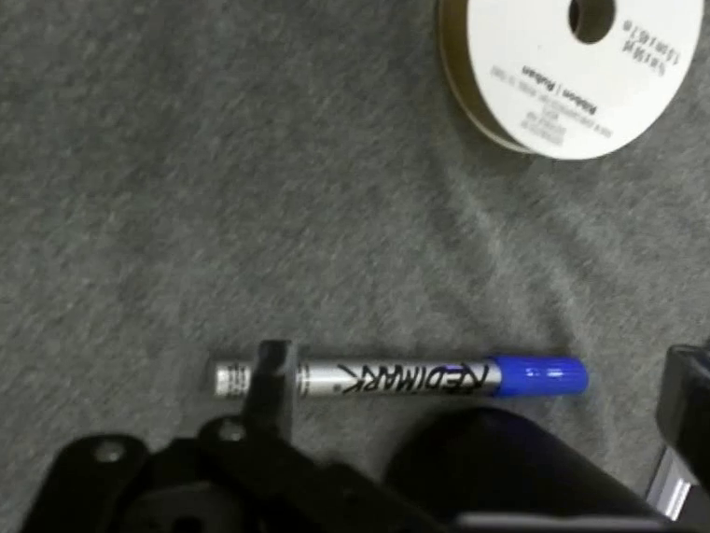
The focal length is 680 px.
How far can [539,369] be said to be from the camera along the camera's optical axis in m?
0.29

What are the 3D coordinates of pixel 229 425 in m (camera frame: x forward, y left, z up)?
(0.115, 0.021, -0.027)

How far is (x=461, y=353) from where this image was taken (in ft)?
0.93

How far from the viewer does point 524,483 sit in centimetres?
22.8

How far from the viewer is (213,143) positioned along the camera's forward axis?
0.736 feet

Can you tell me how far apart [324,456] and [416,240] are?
9.3 cm

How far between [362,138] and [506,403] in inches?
5.36

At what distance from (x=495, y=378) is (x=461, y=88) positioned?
0.12 metres

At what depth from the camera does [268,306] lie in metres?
0.24

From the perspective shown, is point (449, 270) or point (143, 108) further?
point (449, 270)

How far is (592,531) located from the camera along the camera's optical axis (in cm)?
9.4

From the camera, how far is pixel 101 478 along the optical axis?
0.10 m

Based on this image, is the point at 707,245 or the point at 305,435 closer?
the point at 305,435

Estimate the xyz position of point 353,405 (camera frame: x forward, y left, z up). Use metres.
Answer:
(0.267, 0.001, -0.055)

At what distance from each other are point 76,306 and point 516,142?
6.37 inches

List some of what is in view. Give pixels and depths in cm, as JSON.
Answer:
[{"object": "grey-clothed tabletop", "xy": [40, 189], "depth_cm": 20.8}, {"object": "white ribbon spool", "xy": [587, 76], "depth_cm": 25.0}, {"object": "silver Redimark marker", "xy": [405, 378], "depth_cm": 26.3}]

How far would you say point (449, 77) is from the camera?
25.0cm

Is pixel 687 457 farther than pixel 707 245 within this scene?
No
